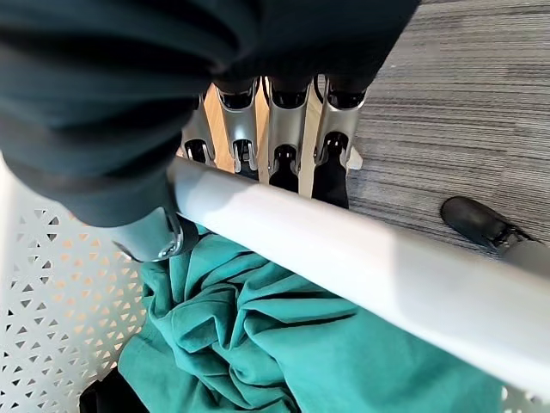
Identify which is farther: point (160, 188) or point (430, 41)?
point (430, 41)

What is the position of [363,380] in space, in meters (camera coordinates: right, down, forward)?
(0.038, 0.060, 0.102)

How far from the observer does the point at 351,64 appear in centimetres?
6.5

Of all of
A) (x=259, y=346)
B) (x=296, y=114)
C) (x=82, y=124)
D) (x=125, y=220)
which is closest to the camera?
(x=82, y=124)

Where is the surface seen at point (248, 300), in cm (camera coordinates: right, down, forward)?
(-0.6, 3.6, 12.1)

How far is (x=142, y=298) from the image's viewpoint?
0.219 metres

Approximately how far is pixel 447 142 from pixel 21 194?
2.122 ft

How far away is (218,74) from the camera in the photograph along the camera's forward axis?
0.200ft

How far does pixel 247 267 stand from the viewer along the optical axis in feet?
0.430

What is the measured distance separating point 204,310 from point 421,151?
58.2 cm

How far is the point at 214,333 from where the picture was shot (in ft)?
0.452

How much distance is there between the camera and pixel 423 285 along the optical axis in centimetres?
5.7

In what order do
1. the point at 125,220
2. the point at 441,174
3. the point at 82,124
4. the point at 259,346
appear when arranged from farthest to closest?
the point at 441,174 → the point at 259,346 → the point at 125,220 → the point at 82,124

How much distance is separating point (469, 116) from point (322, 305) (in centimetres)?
60.7

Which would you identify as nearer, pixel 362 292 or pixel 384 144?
pixel 362 292

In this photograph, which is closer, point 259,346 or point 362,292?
point 362,292

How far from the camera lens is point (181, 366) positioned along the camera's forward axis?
6.01 inches

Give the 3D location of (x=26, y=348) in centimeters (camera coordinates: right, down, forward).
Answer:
(-14.8, 8.2, 17.0)

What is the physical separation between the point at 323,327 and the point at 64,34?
0.362 feet

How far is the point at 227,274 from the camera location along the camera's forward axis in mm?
137

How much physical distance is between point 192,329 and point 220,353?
2.0 cm

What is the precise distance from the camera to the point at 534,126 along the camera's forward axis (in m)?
0.473

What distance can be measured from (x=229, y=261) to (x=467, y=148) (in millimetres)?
585
